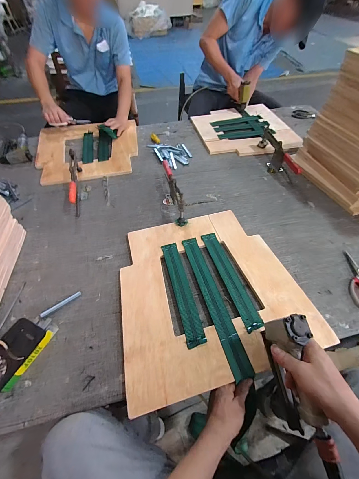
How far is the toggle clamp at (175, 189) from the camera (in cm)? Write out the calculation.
Edges: (166, 160), (181, 226)
Real size ≈ 24.3 cm
Size in the image = sqrt((181 - 166)^2 + (226 - 160)^2) = 68 px
Focal length ≈ 210 px
Distance = focal length * real size / size in the image = 210 * 24.3 / 68 = 75.0 cm
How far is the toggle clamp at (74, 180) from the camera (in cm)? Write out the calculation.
Edges: (76, 156), (76, 216)
Real size ≈ 22.7 cm
Size in the image = 216 - 156 = 60 px
Distance = focal length * real size / size in the image = 210 * 22.7 / 60 = 79.5 cm
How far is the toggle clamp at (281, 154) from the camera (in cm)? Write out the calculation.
Edges: (265, 127), (299, 174)
Real size ≈ 24.3 cm
Size in the image = sqrt((299 - 265)^2 + (174 - 127)^2) = 58 px
Distance = focal length * real size / size in the image = 210 * 24.3 / 58 = 88.0 cm
